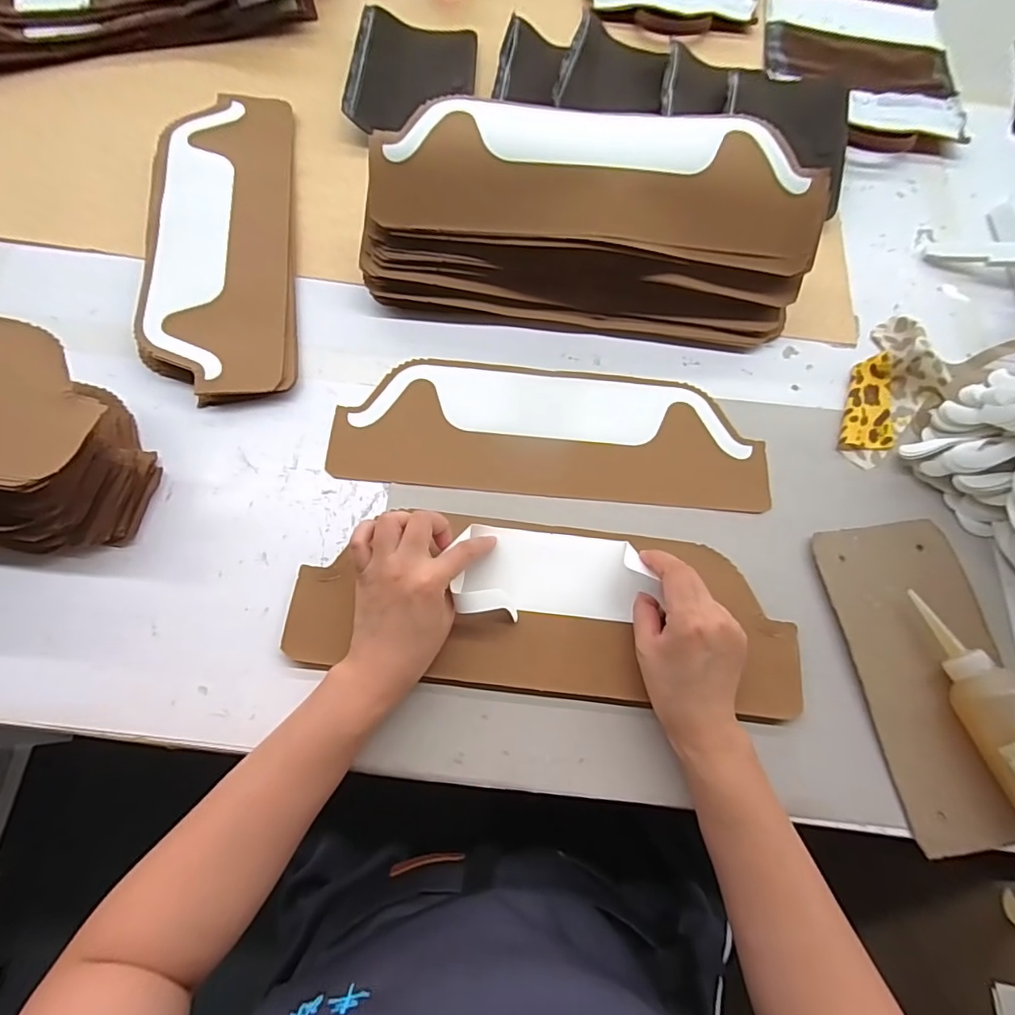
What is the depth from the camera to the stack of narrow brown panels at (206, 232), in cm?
54.8
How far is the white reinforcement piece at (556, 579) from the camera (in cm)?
42.6
